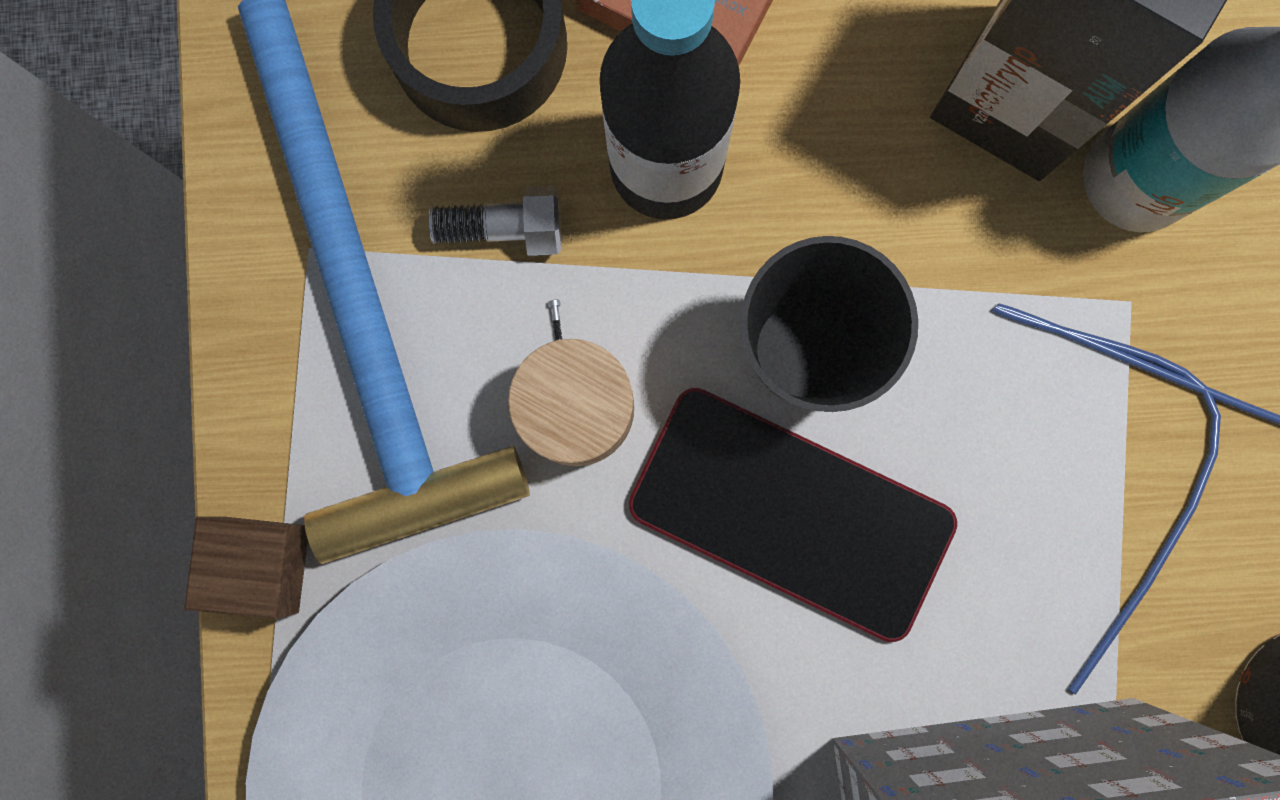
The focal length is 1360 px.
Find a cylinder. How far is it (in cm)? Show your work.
Location: (571, 402)
Opposite edges: (571, 339), (571, 465)
Apparent size = 465 - 339 = 126 px
Physical size ~ 6.1 cm
Depth = focal length * physical size / apparent size = 1360 * 6.1 / 126 = 65.8 cm
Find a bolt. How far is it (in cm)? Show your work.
Location: (505, 221)
Opposite edges: (429, 225), (561, 219)
Apparent size = sqrt((561 - 429)**2 + (225 - 219)**2) = 132 px
Physical size ~ 6.8 cm
Depth = focal length * physical size / apparent size = 1360 * 6.8 / 132 = 70.1 cm
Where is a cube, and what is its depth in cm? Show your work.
Location: (246, 567)
Opposite edges: (190, 561), (303, 573)
Apparent size = sqrt((303 - 190)**2 + (573 - 561)**2) = 114 px
Physical size ~ 5.5 cm
Depth = focal length * physical size / apparent size = 1360 * 5.5 / 114 = 65.6 cm
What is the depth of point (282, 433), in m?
0.706
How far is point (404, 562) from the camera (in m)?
0.683
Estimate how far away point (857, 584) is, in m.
0.687
